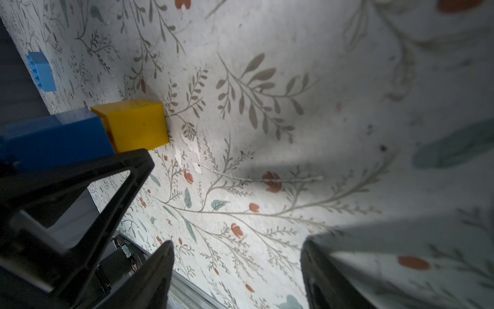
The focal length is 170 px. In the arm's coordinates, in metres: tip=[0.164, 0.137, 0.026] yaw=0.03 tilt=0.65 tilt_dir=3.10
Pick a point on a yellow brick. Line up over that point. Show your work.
Yellow brick: pixel (134, 123)
Going straight down, the gripper lands at: (261, 224)
Offset right in the image ≈ -0.095 m
Offset up in the image ≈ 0.050 m
Image right, in the arm's axes = (cos(yaw), sin(yaw)) = (cos(0.03), sin(0.03)) = (1.000, 0.030)
Image up, in the arm's axes = (-sin(yaw), cos(yaw)) = (-0.030, 1.000)
Move = offset right × image right + offset up × image up = -0.095 × (1.000, 0.030) + 0.050 × (-0.030, 1.000) = (-0.097, 0.047) m
New position = tip + move = (0.164, 0.137) + (-0.097, 0.047) = (0.067, 0.184) m
Length of the move = √((-0.097)² + 0.047²) = 0.108 m
Already lined up (within 0.02 m)? 0.108 ≥ 0.02, so no
